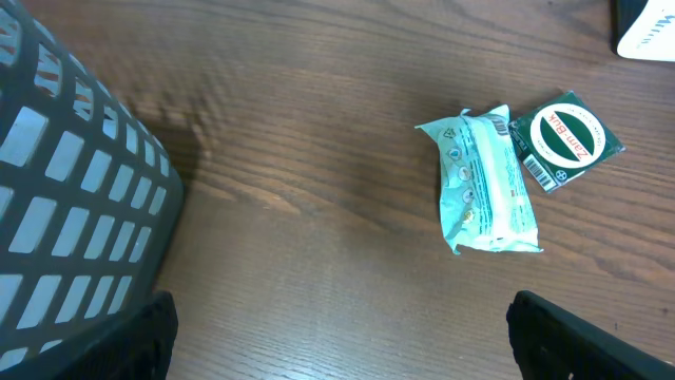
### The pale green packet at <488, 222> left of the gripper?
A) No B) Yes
A

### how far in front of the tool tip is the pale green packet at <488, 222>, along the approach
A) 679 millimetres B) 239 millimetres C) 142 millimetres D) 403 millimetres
C

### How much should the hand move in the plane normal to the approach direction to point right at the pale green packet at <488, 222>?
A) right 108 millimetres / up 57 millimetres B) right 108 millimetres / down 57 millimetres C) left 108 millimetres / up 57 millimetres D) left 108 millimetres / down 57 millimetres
B

